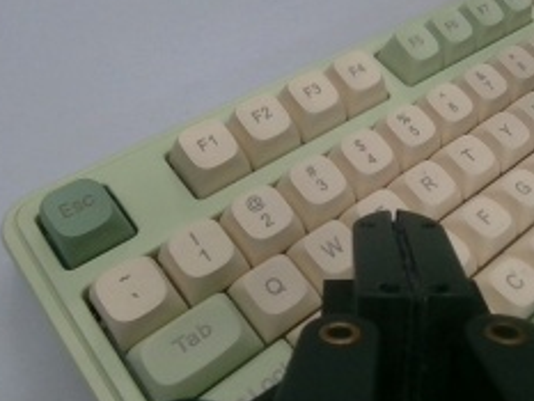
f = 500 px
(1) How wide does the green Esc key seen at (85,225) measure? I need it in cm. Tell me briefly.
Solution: In reality, the green Esc key seen at (85,225) is 1.8 cm wide.
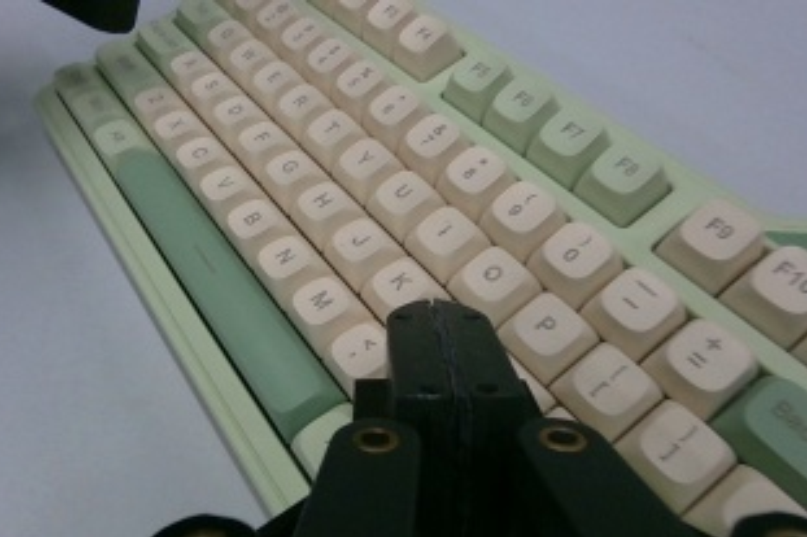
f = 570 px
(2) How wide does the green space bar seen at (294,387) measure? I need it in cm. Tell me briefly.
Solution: In reality, the green space bar seen at (294,387) is 1.8 cm wide.
